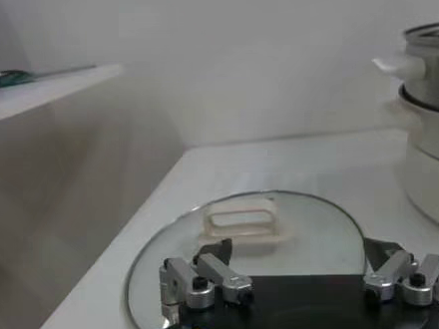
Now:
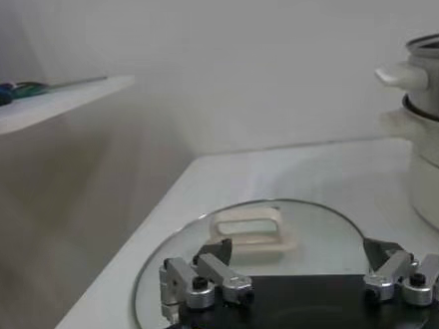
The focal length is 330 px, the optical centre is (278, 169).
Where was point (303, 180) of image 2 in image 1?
[297, 172]
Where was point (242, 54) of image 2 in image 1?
[235, 43]
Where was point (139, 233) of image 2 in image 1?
[130, 226]
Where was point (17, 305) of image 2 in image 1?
[6, 300]
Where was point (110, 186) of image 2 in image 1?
[100, 179]
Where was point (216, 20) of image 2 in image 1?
[208, 8]
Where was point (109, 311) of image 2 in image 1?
[101, 305]
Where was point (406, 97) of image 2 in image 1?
[402, 86]
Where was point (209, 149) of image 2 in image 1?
[201, 140]
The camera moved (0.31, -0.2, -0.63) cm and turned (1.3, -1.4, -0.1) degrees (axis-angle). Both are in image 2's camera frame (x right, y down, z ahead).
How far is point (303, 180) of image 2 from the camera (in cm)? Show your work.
Match in image 1: (297, 172)
Lens distortion: small
Corrected for the turn = (297, 172) rotated by (-1.3, 1.4, 0.1) degrees = (305, 180)
Disparity in x = 305 - 303 = 2 px, too small to triangulate
Depth by eye ≈ 59.1 cm
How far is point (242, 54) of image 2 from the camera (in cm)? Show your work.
Match in image 1: (235, 43)
Lens distortion: small
Corrected for the turn = (235, 43) rotated by (-1.3, 1.4, 0.1) degrees = (244, 52)
Disparity in x = 244 - 242 = 2 px, too small to triangulate
Depth by eye ≈ 68.8 cm
